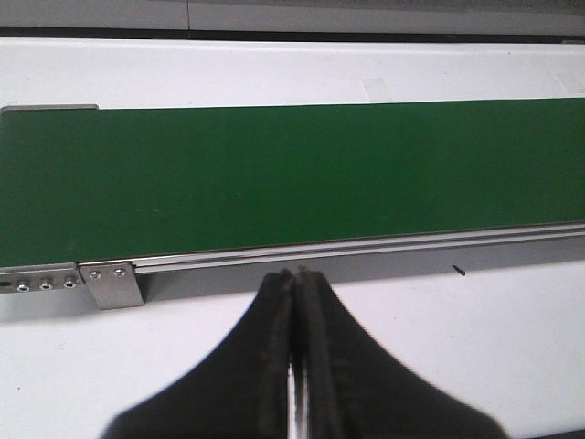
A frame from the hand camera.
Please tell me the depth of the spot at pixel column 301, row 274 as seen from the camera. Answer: 114mm
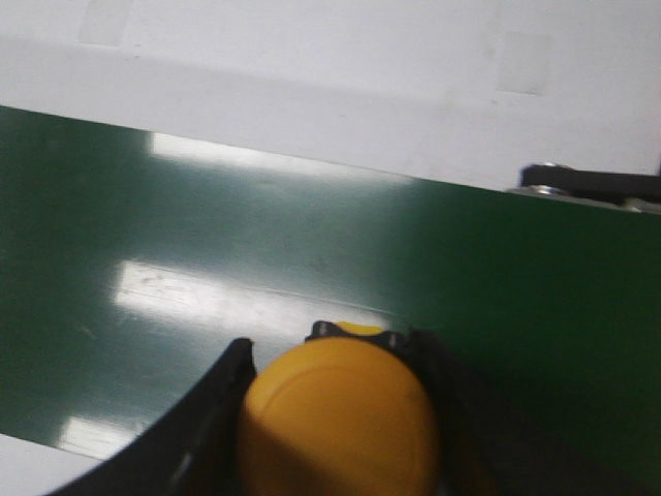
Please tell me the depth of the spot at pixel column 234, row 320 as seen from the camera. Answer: 228mm
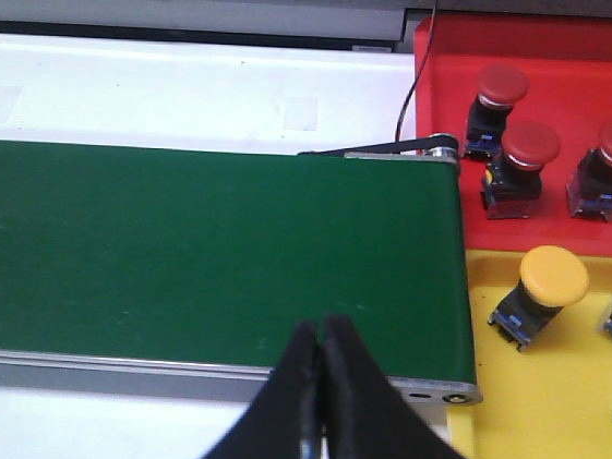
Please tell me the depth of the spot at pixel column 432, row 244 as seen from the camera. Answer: 328mm
